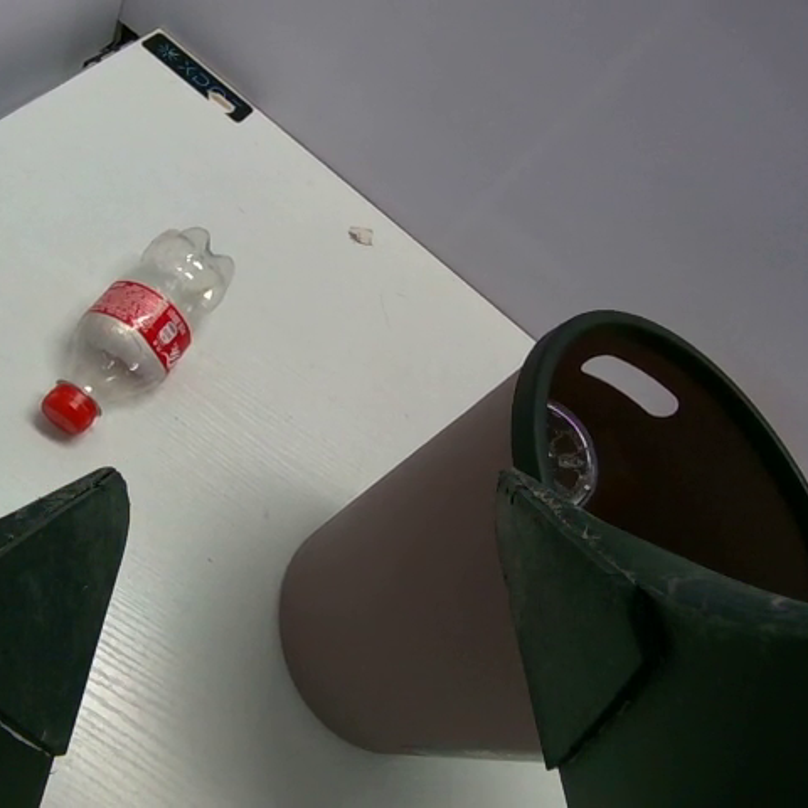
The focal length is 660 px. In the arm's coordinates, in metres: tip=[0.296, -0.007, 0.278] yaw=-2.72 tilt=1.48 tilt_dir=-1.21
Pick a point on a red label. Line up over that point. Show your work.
Red label: at (130, 302)
Spot straight below the gripper: (55, 680)
Error right in the picture ~ -0.015 m (measured parallel to the ground, though from here the point appears right of the landing spot)
Error up in the picture ~ 0.207 m
Picture right, in the arm's axes = (cos(yaw), sin(yaw)) = (cos(-2.72), sin(-2.72)) = (-0.912, -0.409)
Picture up, in the arm's axes = (-sin(yaw), cos(yaw)) = (0.409, -0.912)
Move = error right * picture right + error up * picture up = -0.015 * (-0.912, -0.409) + 0.207 * (0.409, -0.912) = (0.098, -0.183) m
Target = tip + move = (0.296, -0.007) + (0.098, -0.183) = (0.394, -0.190) m
Length of the move = sqrt(0.098**2 + (-0.183)**2) = 0.208 m
Lined up before the move (within 0.02 m)? 0.208 >= 0.02, so no
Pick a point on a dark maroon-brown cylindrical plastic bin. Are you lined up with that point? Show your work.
Dark maroon-brown cylindrical plastic bin: at (399, 643)
Spot straight below the gripper: (55, 680)
Error right in the picture ~ 0.121 m
Error up in the picture ~ 0.007 m
Picture right, in the arm's axes = (cos(yaw), sin(yaw)) = (cos(-2.72), sin(-2.72)) = (-0.912, -0.409)
Picture up, in the arm's axes = (-sin(yaw), cos(yaw)) = (0.409, -0.912)
Move = error right * picture right + error up * picture up = 0.121 * (-0.912, -0.409) + 0.007 * (0.409, -0.912) = (-0.107, -0.056) m
Target = tip + move = (0.296, -0.007) + (-0.107, -0.056) = (0.189, -0.063) m
Length of the move = sqrt((-0.107)**2 + (-0.056)**2) = 0.121 m
Lined up (within 0.02 m)? 0.121 >= 0.02, so no
